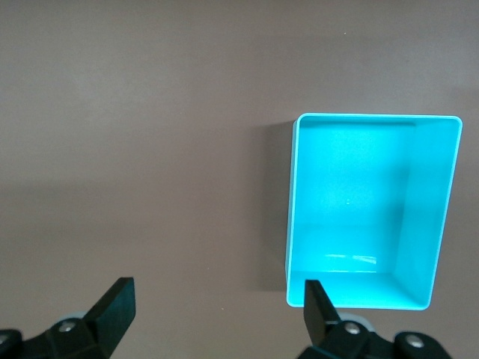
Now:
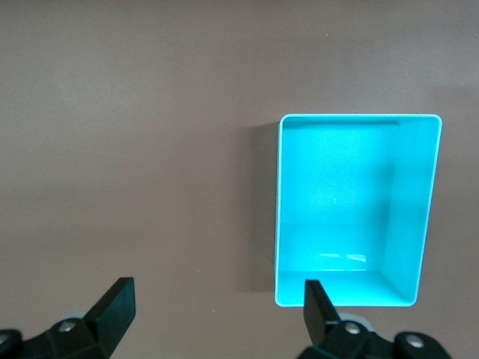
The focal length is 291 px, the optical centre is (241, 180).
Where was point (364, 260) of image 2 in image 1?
[374, 262]
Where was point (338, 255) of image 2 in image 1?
[350, 256]
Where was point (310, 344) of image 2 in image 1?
on the gripper
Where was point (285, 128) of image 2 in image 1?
[302, 127]
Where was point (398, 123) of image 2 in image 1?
[415, 124]
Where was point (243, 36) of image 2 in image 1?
[260, 33]
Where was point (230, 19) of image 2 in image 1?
[247, 15]
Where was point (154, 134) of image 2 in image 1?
[168, 131]
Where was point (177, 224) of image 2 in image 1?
[189, 221]
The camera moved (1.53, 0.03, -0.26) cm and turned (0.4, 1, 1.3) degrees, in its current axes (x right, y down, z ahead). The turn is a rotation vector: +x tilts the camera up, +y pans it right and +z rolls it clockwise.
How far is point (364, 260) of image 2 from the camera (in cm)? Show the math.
Same point in image 1: (374, 262)
Lens distortion: small
Corrected for the turn = (374, 262) rotated by (-0.4, -1, -1.3) degrees = (370, 261)
Shift in x = 370 - 364 = 6 px, too small to triangulate
Depth ~ 57.9 cm
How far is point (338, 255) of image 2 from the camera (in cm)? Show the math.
Same point in image 1: (350, 256)
Lens distortion: small
Corrected for the turn = (350, 256) rotated by (-0.4, -1, -1.3) degrees = (346, 255)
Shift in x = 346 - 338 = 8 px, too small to triangulate
Depth ~ 57.8 cm
